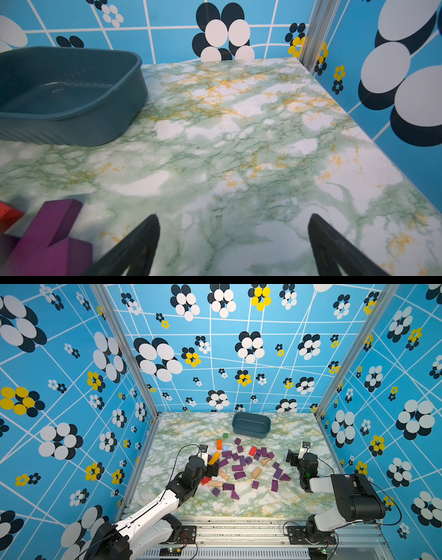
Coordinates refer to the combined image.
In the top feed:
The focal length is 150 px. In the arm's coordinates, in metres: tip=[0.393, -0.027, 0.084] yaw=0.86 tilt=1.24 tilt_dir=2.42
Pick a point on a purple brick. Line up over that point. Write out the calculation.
Purple brick: at (55, 221)
Where the gripper would land: (227, 249)
Gap right in the image ~ -0.163 m
Gap up in the image ~ 0.014 m
Image right, in the arm's axes = (cos(yaw), sin(yaw)) = (cos(0.86), sin(0.86)) = (0.652, 0.758)
Image up, in the arm's axes = (-sin(yaw), cos(yaw)) = (-0.758, 0.652)
Move = gap right * image right + gap up * image up = -0.163 * (0.652, 0.758) + 0.014 * (-0.758, 0.652) = (-0.117, -0.114) m
Target = tip + move = (0.393, -0.027) + (-0.117, -0.114) = (0.276, -0.141) m
Distance to move = sqrt((-0.117)**2 + (-0.114)**2) = 0.163 m
Lined up already (within 0.02 m)? 0.163 >= 0.02, so no
